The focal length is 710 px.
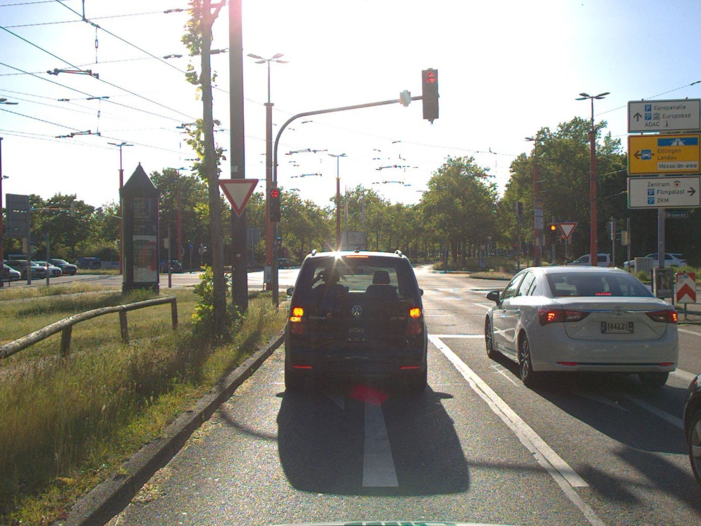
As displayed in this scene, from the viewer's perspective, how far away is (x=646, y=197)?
22243mm

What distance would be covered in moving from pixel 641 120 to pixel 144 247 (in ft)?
65.1

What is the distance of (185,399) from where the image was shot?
7115 mm

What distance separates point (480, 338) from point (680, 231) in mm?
61462

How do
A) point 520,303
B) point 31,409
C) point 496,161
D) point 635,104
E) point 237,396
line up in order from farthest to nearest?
point 496,161
point 635,104
point 520,303
point 237,396
point 31,409

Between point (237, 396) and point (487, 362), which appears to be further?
point (487, 362)

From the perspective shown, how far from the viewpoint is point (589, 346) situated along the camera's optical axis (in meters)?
8.08

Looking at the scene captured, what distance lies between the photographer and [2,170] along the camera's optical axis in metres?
50.7

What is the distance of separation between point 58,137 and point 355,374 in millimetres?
17629

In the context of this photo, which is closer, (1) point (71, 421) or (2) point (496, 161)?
(1) point (71, 421)

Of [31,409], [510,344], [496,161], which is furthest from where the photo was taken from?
[496,161]

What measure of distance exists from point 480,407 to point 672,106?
58.9 ft

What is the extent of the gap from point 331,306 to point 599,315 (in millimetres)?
3103

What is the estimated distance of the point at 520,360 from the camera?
9.31 meters

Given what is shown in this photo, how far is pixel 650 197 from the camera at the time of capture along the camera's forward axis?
875 inches

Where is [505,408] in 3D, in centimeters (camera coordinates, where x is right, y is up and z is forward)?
(161, -144, 731)

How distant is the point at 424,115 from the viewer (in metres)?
16.8

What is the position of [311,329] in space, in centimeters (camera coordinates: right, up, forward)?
(-44, -72, 802)

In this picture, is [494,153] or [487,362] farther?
[494,153]

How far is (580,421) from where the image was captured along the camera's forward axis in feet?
23.2

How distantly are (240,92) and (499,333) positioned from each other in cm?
725

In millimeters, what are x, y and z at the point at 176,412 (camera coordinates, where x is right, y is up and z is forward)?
(-1562, -1281, 6389)

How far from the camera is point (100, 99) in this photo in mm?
21756
